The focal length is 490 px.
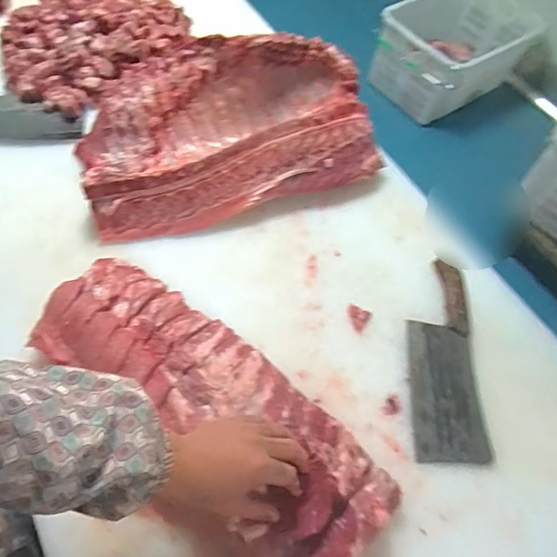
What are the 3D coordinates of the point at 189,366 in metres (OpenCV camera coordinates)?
(-0.116, 0.111, 0.615)

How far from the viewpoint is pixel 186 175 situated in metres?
0.790

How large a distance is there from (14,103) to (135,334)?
60.0 centimetres

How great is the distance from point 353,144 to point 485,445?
0.541 meters

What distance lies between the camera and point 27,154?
2.818ft

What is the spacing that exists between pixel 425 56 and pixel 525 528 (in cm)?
201.9

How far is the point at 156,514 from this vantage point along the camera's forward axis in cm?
60.7

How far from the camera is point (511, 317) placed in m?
0.841

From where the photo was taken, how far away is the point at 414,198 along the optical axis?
0.911 metres

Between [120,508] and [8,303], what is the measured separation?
0.481 meters

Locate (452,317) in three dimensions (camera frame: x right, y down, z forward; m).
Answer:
(0.273, 0.060, 0.810)

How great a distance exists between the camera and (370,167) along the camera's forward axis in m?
0.918

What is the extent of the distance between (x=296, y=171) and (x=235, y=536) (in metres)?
0.575

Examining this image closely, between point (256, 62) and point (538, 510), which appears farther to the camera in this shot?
point (256, 62)

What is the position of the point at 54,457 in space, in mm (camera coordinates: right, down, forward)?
(-178, 141, 378)

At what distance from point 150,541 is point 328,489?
0.226m

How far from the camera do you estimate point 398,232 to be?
88.4cm

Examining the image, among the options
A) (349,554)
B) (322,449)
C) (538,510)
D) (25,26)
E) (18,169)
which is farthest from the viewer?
(25,26)

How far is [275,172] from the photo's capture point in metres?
0.849

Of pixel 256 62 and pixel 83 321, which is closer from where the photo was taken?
pixel 83 321

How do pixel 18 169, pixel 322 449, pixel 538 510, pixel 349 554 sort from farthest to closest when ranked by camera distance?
1. pixel 18 169
2. pixel 538 510
3. pixel 322 449
4. pixel 349 554

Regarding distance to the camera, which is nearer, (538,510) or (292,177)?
(538,510)

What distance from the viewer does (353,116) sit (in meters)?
0.938
